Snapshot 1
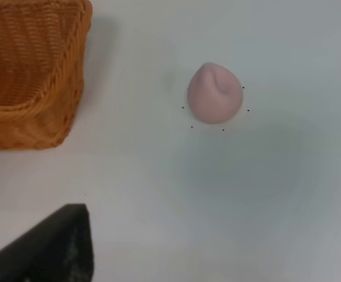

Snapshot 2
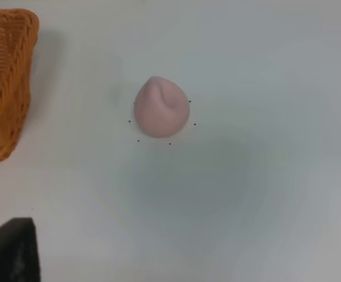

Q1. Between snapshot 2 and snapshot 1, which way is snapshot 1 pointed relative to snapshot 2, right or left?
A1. Left

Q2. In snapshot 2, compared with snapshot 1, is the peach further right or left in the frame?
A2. Left

